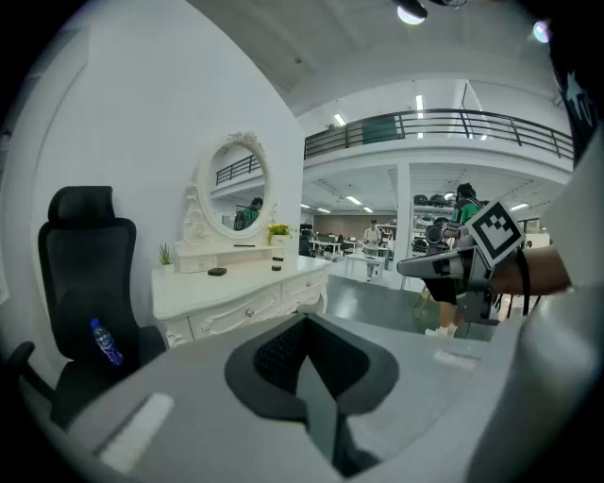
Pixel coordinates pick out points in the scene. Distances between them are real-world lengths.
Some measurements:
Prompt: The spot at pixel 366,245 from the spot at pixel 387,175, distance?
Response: ~1.8 m

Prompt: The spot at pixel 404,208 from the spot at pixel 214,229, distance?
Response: ~2.8 m

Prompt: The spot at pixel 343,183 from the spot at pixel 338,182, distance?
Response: ~0.2 m

